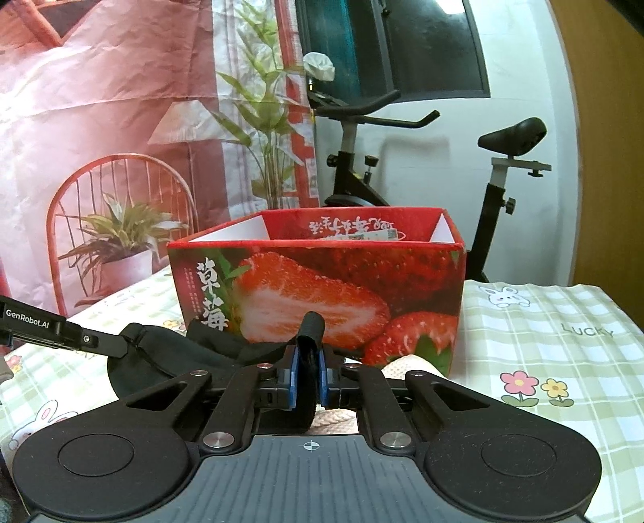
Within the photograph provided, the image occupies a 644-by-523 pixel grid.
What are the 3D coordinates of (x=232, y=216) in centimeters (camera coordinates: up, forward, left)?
(19.2, 86.5, 22.3)

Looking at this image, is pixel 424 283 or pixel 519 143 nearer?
pixel 424 283

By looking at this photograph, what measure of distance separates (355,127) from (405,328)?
3.355 feet

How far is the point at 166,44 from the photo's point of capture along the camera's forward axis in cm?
55.8

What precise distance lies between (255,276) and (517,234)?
1159 mm

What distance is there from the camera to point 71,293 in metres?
0.540

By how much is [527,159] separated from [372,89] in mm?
881

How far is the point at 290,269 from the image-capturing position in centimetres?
26.7

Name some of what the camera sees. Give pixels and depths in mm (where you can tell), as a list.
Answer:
- box [322, 290]: 262 mm
- black mask [161, 362]
- exercise bike [503, 161]: 729 mm
- printed backdrop [101, 121]: 510 mm

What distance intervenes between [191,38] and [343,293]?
0.869 m

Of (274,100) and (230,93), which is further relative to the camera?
(274,100)

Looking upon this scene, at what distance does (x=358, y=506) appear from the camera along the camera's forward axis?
3.9 centimetres

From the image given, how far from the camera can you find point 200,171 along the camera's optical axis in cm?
75.3

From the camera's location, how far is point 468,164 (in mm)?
1040

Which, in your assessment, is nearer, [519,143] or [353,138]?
[519,143]

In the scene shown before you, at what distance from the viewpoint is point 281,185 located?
3.211ft

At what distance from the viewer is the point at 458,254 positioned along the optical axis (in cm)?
20.8

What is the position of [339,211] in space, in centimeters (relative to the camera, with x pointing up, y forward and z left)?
(10.7, 46.1, -5.0)
